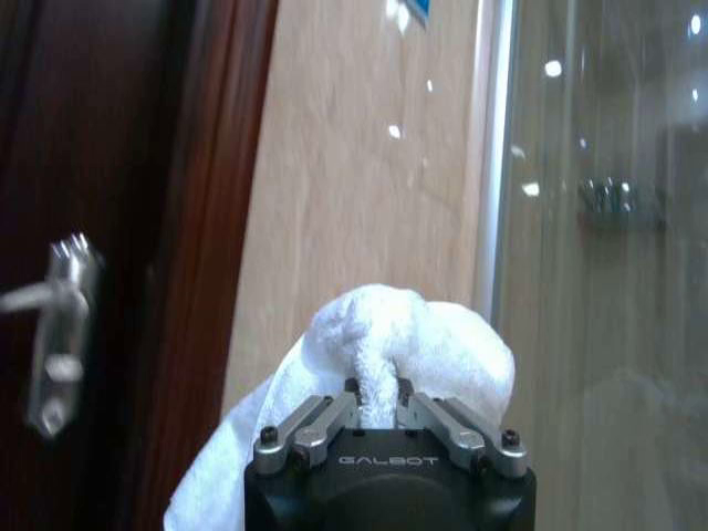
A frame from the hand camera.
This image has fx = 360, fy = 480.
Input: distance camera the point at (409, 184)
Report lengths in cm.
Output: 58.2 centimeters
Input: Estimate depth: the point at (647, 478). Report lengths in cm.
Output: 50.8 centimeters
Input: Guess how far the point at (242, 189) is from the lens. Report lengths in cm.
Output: 36.8 centimeters
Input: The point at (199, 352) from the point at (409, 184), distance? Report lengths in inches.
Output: 14.7 inches
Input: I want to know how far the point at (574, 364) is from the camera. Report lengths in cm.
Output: 59.4 centimeters
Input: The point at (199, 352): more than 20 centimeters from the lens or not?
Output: yes
